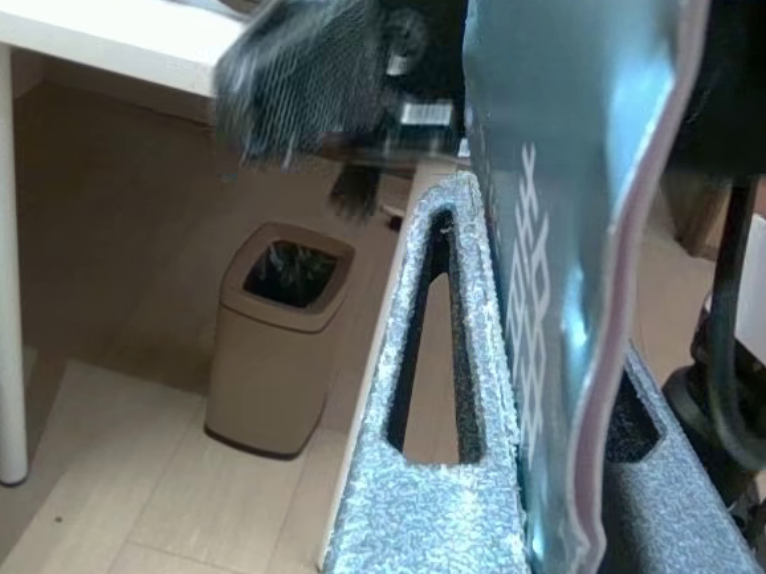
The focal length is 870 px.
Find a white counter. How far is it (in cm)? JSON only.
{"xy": [89, 16], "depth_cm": 79.4}
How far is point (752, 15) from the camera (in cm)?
16.9
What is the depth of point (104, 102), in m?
2.11
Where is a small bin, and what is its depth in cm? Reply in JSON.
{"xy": [281, 332], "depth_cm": 119.9}
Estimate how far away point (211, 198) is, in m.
1.87
